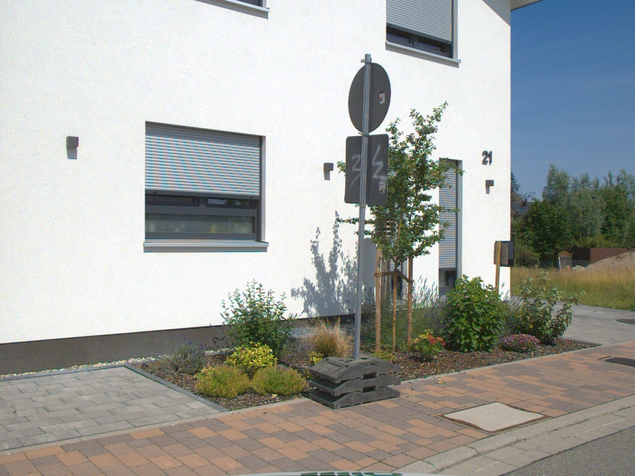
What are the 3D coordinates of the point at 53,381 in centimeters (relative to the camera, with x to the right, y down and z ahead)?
(-269, 140, 655)

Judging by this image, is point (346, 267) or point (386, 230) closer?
point (386, 230)

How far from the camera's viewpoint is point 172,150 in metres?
7.79

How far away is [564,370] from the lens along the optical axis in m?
7.27

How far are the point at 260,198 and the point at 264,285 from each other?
3.64 feet

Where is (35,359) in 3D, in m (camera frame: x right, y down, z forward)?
(-2.98, 1.23, 6.77)

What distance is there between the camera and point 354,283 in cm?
950

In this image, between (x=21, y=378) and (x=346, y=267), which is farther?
(x=346, y=267)

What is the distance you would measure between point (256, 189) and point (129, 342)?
253 centimetres

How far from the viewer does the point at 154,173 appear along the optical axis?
7.69 meters

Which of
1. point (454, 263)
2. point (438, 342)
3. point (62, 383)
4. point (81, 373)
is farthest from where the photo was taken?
point (454, 263)

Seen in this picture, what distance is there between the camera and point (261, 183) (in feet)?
28.3

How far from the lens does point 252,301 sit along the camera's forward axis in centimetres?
833

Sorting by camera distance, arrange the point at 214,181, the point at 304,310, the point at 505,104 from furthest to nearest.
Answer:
1. the point at 505,104
2. the point at 304,310
3. the point at 214,181

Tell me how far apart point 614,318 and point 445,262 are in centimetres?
342

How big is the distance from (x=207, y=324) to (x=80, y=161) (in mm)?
2397

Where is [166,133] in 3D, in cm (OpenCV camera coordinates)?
(-184, -121, 781)

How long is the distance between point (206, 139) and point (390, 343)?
344 cm

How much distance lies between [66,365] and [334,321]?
368 cm

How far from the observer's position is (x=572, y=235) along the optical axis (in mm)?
57830

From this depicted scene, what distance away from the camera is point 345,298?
9.37 metres

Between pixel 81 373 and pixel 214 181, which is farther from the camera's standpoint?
pixel 214 181

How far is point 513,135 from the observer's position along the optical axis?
11881 mm
